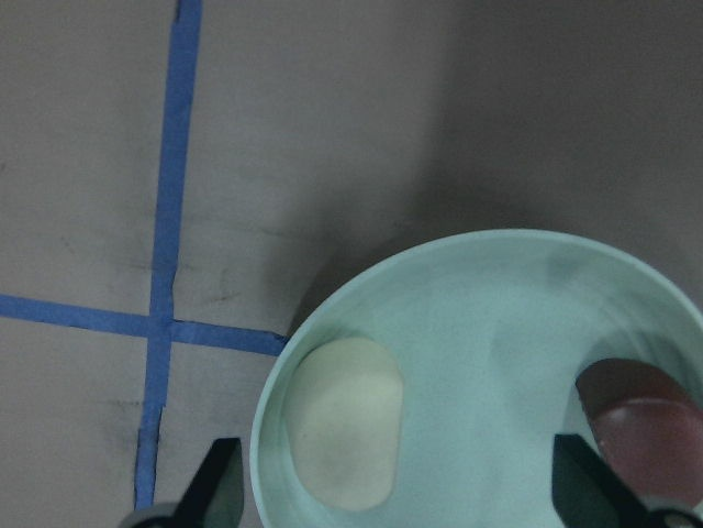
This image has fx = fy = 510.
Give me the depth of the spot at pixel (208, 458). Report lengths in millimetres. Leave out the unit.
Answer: 131
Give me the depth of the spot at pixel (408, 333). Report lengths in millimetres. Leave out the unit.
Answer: 212
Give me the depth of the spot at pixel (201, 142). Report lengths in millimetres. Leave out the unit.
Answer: 197
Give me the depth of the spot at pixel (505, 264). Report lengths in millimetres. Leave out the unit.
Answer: 198
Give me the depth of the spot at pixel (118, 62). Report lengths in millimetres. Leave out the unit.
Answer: 189
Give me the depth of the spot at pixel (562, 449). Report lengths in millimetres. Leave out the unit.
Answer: 138
